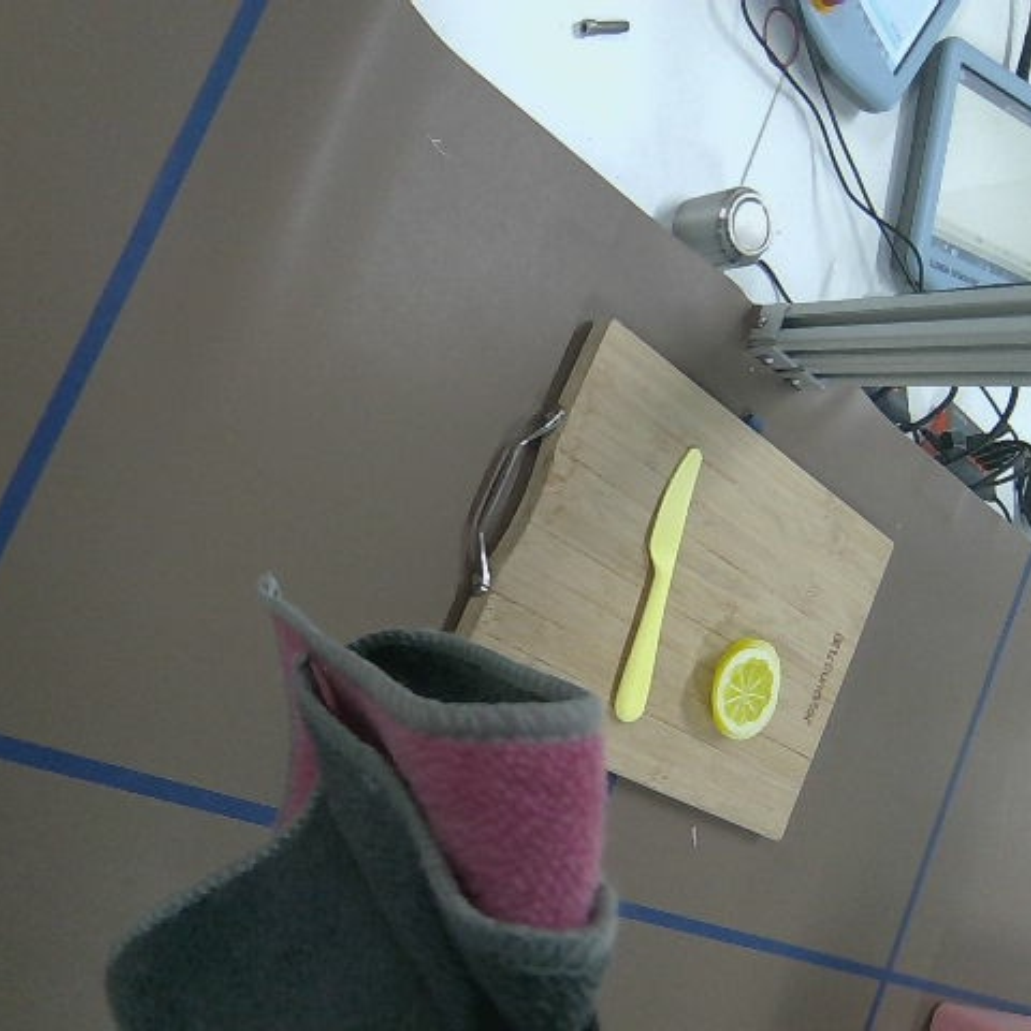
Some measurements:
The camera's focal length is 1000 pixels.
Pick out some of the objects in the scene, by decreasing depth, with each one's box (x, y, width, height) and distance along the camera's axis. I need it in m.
silver metal cylinder: [672, 187, 99, 81], 0.721 m
wooden cutting board: [458, 322, 433, 518], 0.674 m
yellow lemon half: [711, 638, 71, 101], 0.650 m
yellow plastic knife: [614, 449, 88, 273], 0.615 m

